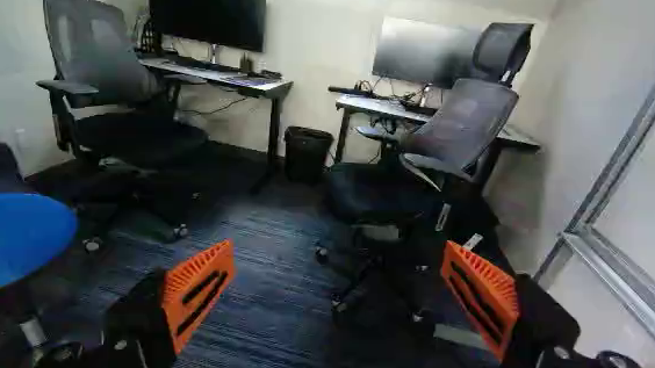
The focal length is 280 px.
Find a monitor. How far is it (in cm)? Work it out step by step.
Position in the image: (196, 11)
Opposite edges: (149, 2), (264, 24)
Size in the image = √((264 - 149)² + (24 - 2)²) = 117 px
Actual size ≈ 80.4 cm
Depth = focal length · actual size / size in the image = 280 · 80.4 / 117 = 192.4 cm
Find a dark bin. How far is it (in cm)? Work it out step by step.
Position in the image: (307, 144)
Opposite edges: (302, 182), (310, 129)
Size in the image = √((310 - 302)² + (182 - 129)²) = 54 px
Actual size ≈ 43.7 cm
Depth = focal length · actual size / size in the image = 280 · 43.7 / 54 = 226.6 cm
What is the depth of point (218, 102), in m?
2.363
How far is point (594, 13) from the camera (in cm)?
142.5
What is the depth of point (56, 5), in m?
1.096
